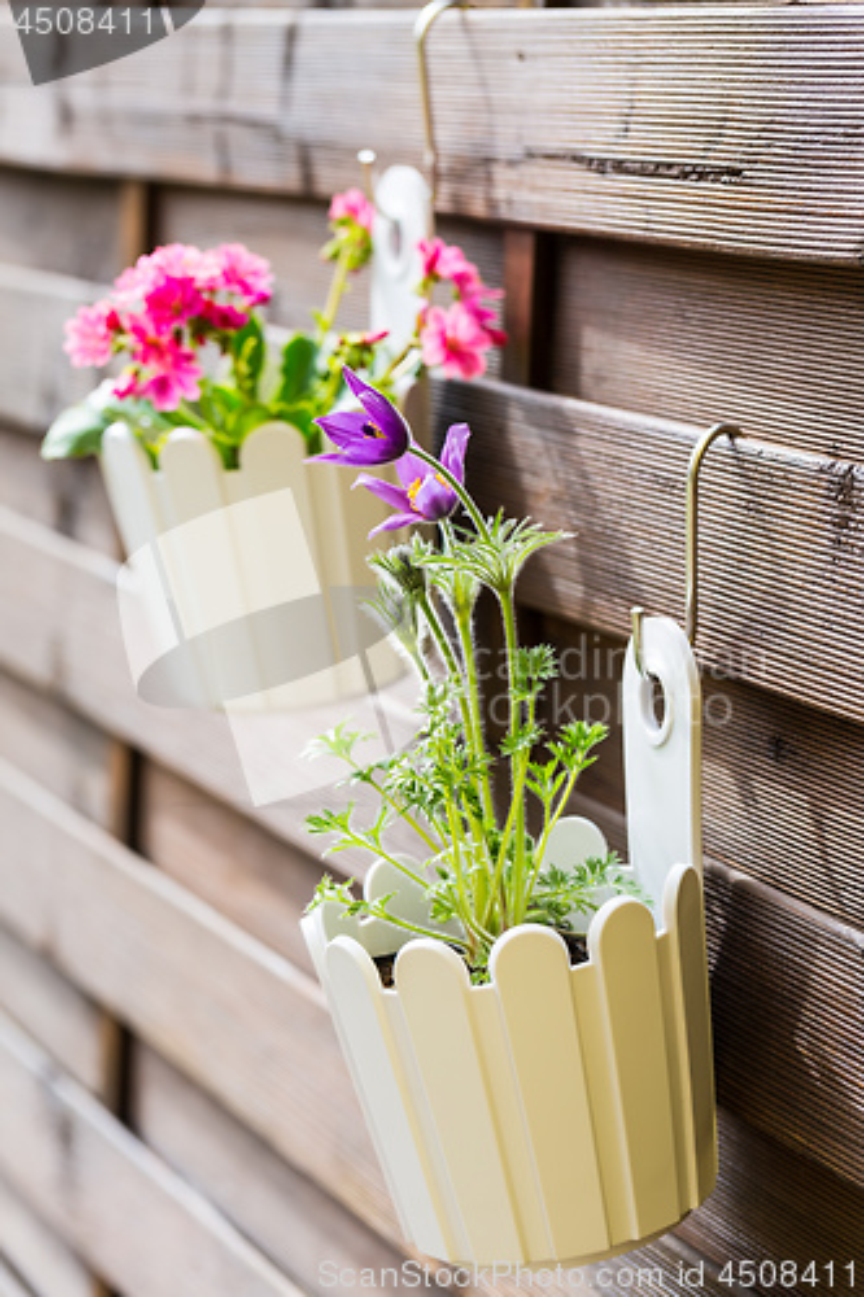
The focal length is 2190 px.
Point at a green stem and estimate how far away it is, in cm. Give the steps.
Pixel: (515, 730)
Endpoints: (509, 590), (520, 911)
Apparent size = sqrt((520 - 509)**2 + (911 - 590)**2) = 321 px
Actual size ~ 12.1 cm
Distance = focal length * actual size / apparent size = 2190 * 12.1 / 321 = 82.6 cm
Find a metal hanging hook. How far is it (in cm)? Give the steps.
Pixel: (688, 543)
Endpoints: (642, 675), (720, 424)
Apparent size = sqrt((720 - 642)**2 + (675 - 424)**2) = 263 px
Actual size ~ 10.3 cm
Distance = focal length * actual size / apparent size = 2190 * 10.3 / 263 = 85.8 cm
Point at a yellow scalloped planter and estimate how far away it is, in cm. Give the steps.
Pixel: (548, 1033)
Endpoints: (460, 1261), (688, 649)
Apparent size = sqrt((688 - 460)**2 + (1261 - 649)**2) = 653 px
Actual size ~ 24.4 cm
Distance = focal length * actual size / apparent size = 2190 * 24.4 / 653 = 81.8 cm
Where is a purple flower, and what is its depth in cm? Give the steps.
Pixel: (421, 486)
Endpoints: (369, 533), (470, 434)
Apparent size = sqrt((470 - 369)**2 + (533 - 434)**2) = 141 px
Actual size ~ 5.2 cm
Distance = focal length * actual size / apparent size = 2190 * 5.2 / 141 = 80.8 cm
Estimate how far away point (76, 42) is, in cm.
127.5
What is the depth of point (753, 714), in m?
0.879
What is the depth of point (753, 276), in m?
0.857
